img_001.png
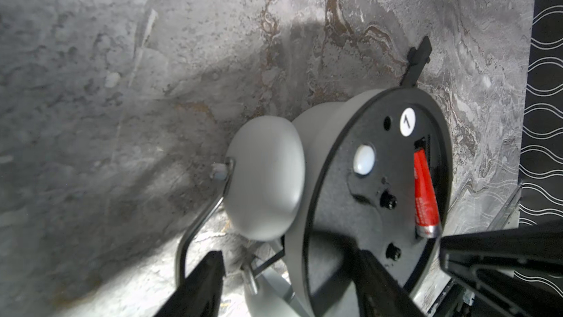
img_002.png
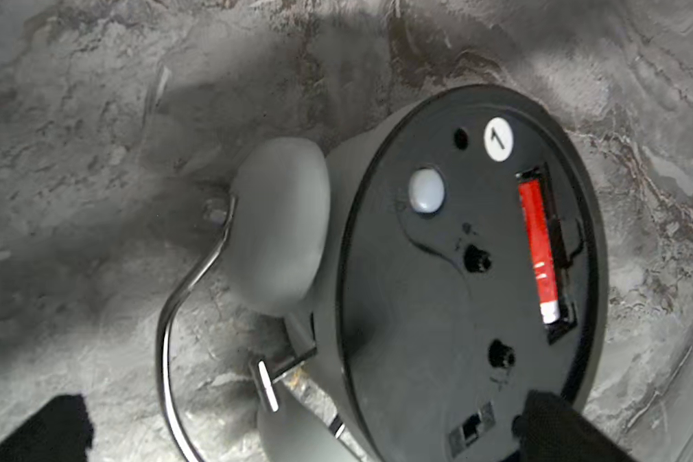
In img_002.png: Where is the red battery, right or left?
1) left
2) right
2
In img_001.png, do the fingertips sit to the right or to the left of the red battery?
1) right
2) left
2
